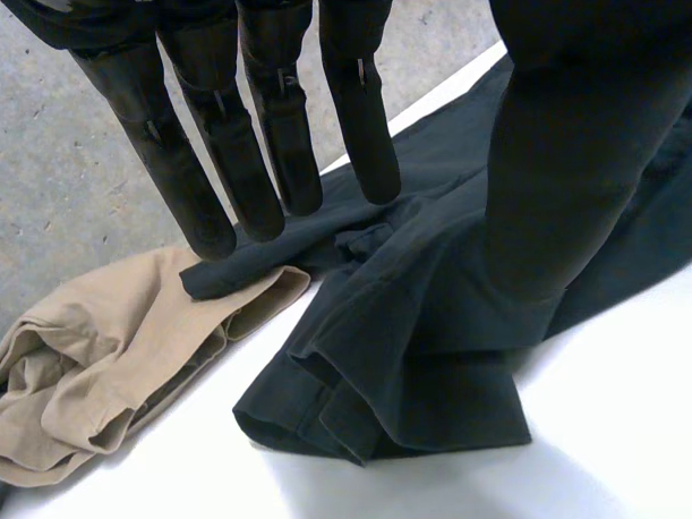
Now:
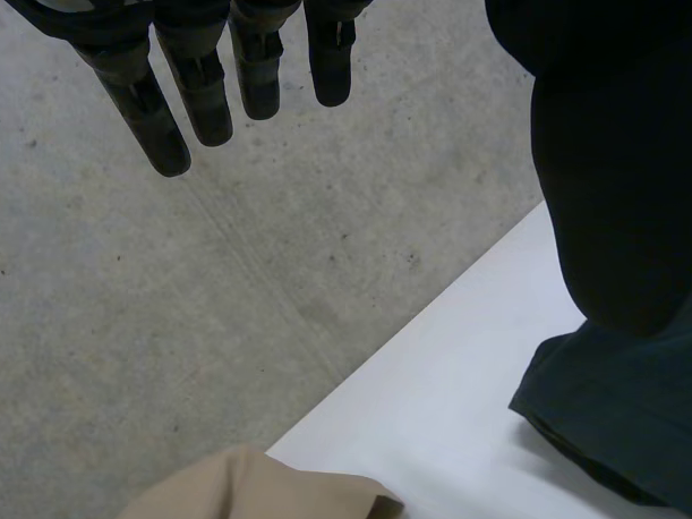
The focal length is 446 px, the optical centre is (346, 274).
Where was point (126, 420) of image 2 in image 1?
[52, 225]
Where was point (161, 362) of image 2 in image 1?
[85, 171]
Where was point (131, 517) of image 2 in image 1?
[64, 291]
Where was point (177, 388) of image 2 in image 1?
[103, 199]
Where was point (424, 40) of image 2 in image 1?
out of view
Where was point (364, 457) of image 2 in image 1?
hidden
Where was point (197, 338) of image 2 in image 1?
[122, 151]
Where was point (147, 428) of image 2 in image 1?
[75, 235]
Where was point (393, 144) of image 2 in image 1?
out of view
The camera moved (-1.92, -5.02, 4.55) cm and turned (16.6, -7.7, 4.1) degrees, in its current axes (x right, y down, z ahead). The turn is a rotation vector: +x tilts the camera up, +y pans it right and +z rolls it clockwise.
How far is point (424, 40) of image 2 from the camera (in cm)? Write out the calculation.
Match in image 1: out of view, so can't triangulate
Depth by eye ≈ 77.4 cm
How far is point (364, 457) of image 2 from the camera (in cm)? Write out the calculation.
Match in image 1: hidden, so can't triangulate
Depth by eye ≈ 40.6 cm
